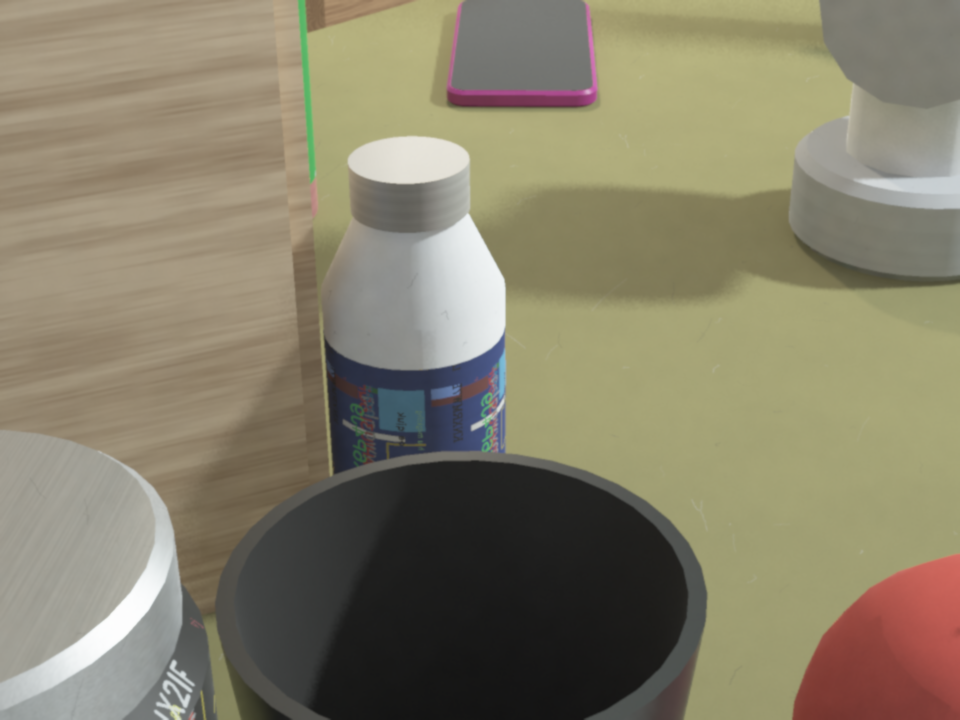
**Tell me the distance from the viewpoint to the bottle seen at (412, 312). In inches, please. No need to be exact.**
15 inches

**Tell me the distance from the viewpoint to the spot at (230, 489). In inches, please. No need to be exact.**
16 inches

**Tell me the distance from the viewpoint to the phone seen at (522, 54). In inches, please. No need to be exact.**
31 inches

**Tell me the distance from the viewpoint to the spot at (814, 86). In inches, please. No need to be exact.**
30 inches

**Tell me the distance from the viewpoint to the spot at (928, 70). In inches, please. No need to be exact.**
21 inches

**Tell me the distance from the viewpoint to the spot at (178, 101). In inches, please. No need to be exact.**
14 inches

